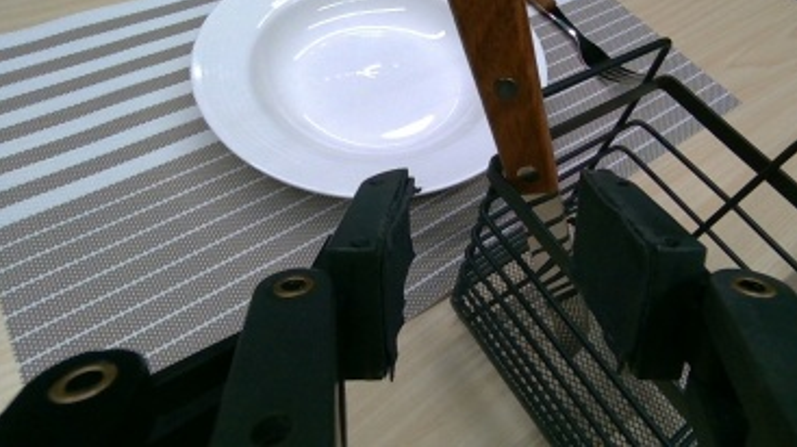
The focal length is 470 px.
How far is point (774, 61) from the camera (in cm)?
37.9
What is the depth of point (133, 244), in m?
0.242
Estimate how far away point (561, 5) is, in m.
0.387
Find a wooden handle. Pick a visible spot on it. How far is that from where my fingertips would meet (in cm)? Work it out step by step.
Where the fingertips would meet: pixel (496, 218), depth ≈ 11.4 cm
Wooden handle: pixel (489, 46), depth ≈ 8.5 cm
Forward = object depth - fingertip depth = 8.5 - 11.4 = -2.9 cm
Right of the fingertips ≈ -0.4 cm
Down from the fingertips ≈ -3.3 cm
Total distance = √(forward² + right² + down²) = √((-2.9)² + (-0.4)² + (-3.3)²) = 4.4 cm
